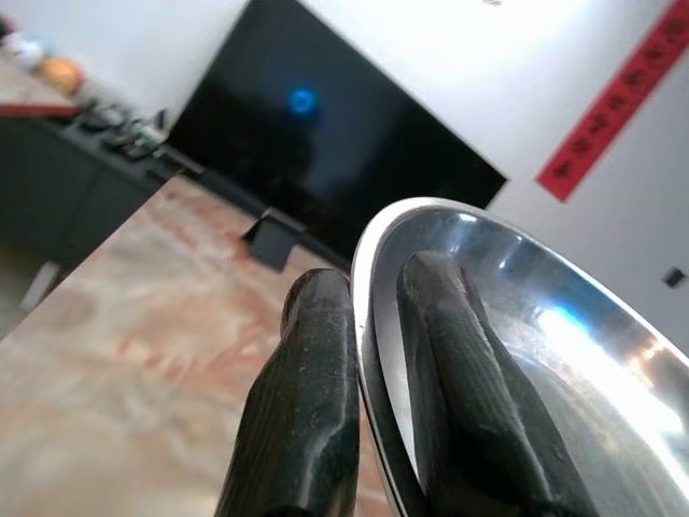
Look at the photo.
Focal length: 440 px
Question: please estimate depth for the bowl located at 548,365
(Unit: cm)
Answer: 19.7 cm

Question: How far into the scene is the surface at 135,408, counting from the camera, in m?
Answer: 0.294 m

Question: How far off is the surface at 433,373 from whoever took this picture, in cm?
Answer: 6.6 cm

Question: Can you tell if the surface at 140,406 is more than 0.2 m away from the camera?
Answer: yes

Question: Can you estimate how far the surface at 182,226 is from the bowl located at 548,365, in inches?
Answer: 22.6 in

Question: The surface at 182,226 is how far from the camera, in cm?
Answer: 65.1 cm

